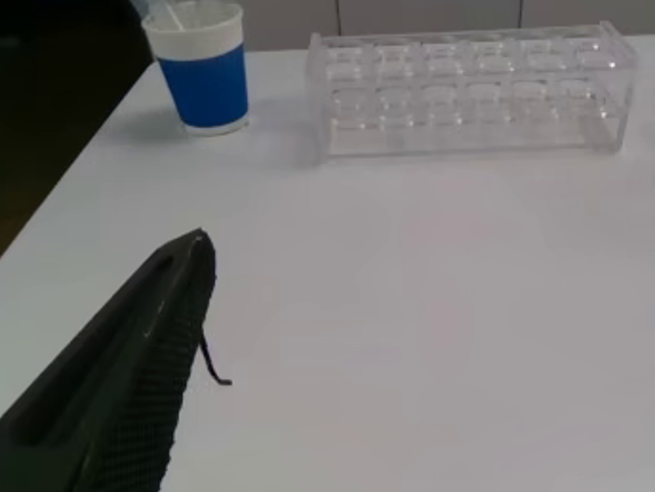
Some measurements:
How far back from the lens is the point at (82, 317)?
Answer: The camera is 37.3 cm from the point at (82, 317).
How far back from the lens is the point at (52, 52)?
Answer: The camera is 298.9 cm from the point at (52, 52).
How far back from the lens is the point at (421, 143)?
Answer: The camera is 47.7 cm from the point at (421, 143).
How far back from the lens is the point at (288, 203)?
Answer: The camera is 44.6 cm from the point at (288, 203).
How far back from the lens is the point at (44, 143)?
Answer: The camera is 231.7 cm from the point at (44, 143).
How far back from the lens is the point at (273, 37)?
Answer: The camera is 134.0 cm from the point at (273, 37).
